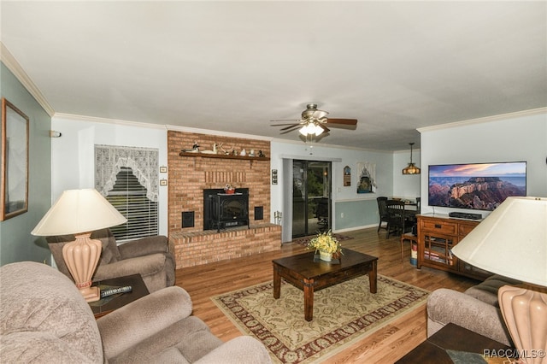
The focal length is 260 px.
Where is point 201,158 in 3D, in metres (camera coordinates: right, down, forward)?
(-1.34, -0.44, 4.80)

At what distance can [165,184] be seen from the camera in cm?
447

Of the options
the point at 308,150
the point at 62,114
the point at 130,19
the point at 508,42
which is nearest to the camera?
the point at 130,19

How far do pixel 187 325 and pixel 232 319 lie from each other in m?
1.14

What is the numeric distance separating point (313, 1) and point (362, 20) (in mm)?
368

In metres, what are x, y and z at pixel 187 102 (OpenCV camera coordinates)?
(-1.05, -0.96, 3.15)

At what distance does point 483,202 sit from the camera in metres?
3.83

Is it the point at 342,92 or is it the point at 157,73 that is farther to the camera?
the point at 342,92

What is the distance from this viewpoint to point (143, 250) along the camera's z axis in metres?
3.21

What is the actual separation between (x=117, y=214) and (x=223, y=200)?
284cm

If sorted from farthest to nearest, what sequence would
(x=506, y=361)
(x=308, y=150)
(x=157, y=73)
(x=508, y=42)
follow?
(x=308, y=150) → (x=157, y=73) → (x=508, y=42) → (x=506, y=361)

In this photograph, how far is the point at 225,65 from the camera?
83.7 inches

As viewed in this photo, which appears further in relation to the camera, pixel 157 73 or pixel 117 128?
pixel 117 128

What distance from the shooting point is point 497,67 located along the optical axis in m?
2.17

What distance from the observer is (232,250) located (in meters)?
4.70

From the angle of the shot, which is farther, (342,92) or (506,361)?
(342,92)

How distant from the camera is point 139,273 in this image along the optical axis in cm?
238

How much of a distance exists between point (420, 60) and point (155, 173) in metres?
4.02

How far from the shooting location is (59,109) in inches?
136

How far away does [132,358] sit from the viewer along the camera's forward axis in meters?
1.34

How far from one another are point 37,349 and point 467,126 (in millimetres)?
5202

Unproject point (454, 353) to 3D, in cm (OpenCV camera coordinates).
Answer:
(88, 83, 126)

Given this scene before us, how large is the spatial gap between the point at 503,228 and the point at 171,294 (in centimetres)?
174
